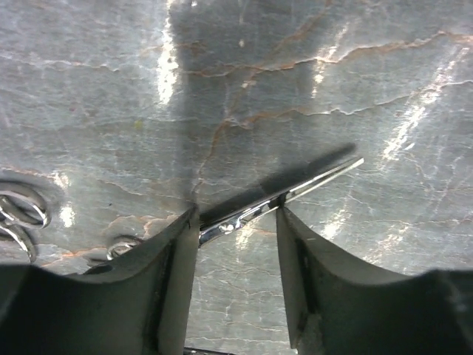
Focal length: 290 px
tool tip to the scissors near (17,220): 118 mm
